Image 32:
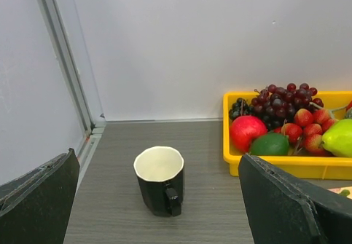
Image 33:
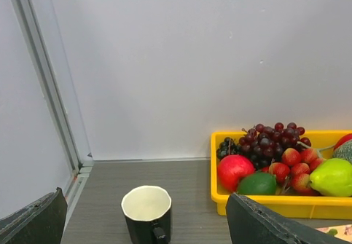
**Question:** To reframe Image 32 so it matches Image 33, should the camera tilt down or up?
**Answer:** up

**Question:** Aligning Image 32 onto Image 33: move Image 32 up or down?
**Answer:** down

